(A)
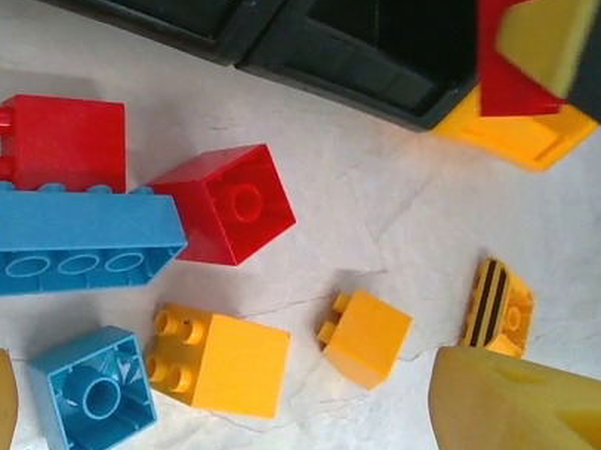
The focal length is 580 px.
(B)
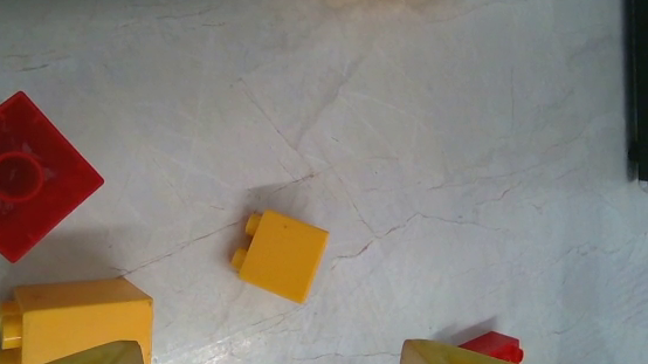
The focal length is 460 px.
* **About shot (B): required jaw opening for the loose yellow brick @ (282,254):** 30 millimetres
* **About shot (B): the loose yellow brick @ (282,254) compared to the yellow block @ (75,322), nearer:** the yellow block
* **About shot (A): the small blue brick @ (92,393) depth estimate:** 187 millimetres
